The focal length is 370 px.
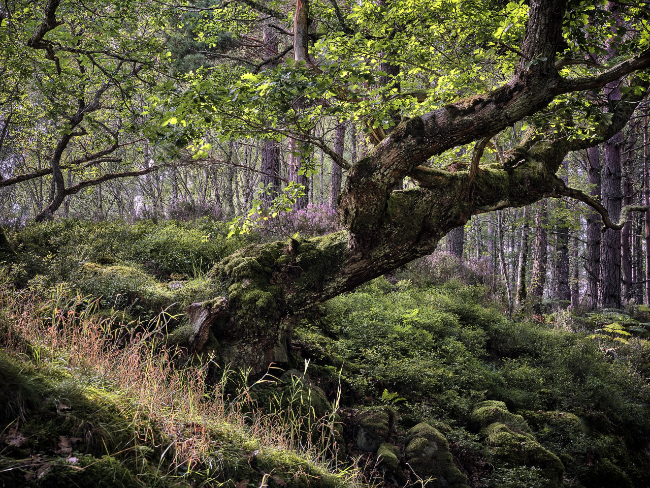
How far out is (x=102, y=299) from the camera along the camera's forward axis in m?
3.99

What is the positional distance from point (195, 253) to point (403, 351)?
385 cm

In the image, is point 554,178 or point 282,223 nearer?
point 554,178

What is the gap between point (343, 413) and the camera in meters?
4.22

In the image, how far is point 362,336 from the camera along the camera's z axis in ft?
18.6

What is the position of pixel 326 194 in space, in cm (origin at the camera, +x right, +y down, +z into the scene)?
(13, -362, 2691)

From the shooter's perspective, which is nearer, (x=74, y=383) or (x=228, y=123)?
(x=74, y=383)

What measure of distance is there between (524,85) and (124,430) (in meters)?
4.28

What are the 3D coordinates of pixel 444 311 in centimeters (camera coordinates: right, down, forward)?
(250, 141, 773)

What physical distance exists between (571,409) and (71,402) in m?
6.63

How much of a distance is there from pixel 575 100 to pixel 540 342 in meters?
5.26

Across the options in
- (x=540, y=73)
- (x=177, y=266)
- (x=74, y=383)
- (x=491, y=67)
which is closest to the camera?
(x=74, y=383)

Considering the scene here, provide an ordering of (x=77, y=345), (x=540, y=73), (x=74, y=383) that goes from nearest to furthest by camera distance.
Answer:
(x=74, y=383) < (x=77, y=345) < (x=540, y=73)

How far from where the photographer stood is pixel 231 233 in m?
4.52

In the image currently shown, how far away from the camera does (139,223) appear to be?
835 centimetres

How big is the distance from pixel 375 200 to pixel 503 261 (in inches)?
274

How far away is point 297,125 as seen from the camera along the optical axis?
3672 mm

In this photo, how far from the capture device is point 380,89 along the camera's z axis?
3.77 metres

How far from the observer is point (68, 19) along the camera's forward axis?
6539mm

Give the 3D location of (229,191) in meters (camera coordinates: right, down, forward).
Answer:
(-3.04, -1.66, 11.75)

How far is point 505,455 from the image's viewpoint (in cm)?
413

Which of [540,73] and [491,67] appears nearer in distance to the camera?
[540,73]

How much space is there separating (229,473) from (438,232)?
3.24 m
